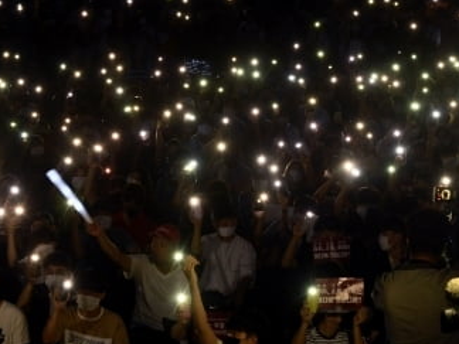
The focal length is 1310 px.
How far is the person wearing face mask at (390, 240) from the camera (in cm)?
871.9
